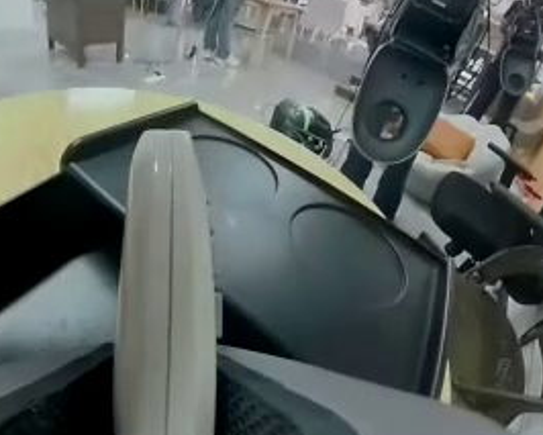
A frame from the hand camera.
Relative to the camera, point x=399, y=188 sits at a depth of 1.64m.
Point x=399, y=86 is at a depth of 1.25m.
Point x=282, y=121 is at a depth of 2.23m.
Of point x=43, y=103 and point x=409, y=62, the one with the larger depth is point x=409, y=62.
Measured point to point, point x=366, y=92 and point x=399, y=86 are 0.13m apart.
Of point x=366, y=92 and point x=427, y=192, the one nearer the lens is point x=366, y=92.
